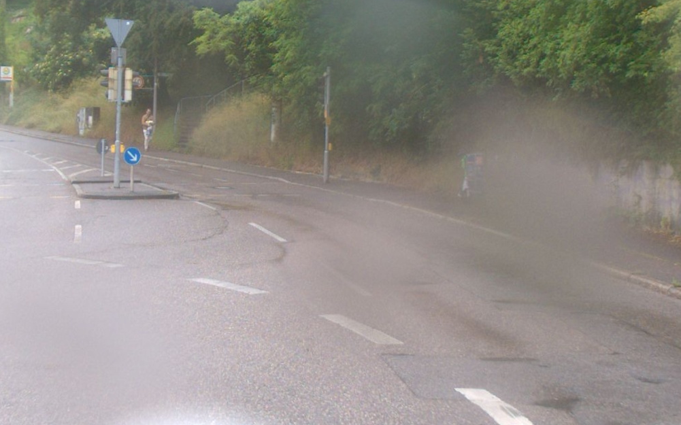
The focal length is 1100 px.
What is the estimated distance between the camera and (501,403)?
705 cm

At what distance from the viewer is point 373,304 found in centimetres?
1123

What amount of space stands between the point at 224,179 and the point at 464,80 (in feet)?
37.5

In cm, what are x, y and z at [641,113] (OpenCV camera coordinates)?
(517, -162, 1908)

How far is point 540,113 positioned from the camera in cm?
2352

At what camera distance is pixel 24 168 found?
35903mm

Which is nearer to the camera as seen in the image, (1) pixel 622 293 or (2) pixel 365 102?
(1) pixel 622 293

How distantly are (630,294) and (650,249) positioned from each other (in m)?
3.97

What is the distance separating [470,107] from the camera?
26666mm

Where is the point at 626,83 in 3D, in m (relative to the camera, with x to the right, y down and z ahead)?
(4.97, -2.15, 19.28)

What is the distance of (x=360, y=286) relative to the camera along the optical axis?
40.8ft

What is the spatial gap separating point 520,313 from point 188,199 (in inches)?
656

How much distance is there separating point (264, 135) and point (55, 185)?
1336cm

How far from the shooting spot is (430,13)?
79.3ft

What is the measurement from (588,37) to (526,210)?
17.5ft

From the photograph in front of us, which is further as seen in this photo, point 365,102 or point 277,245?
point 365,102

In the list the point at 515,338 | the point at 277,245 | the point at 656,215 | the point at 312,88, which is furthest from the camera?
the point at 312,88

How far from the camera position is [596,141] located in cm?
2132

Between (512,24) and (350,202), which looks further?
(350,202)

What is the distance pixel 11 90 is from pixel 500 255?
6396 cm

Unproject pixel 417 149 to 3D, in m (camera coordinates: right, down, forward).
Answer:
(2.24, -1.76, 32.21)

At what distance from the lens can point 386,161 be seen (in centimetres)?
3384

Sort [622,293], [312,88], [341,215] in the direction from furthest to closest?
[312,88]
[341,215]
[622,293]
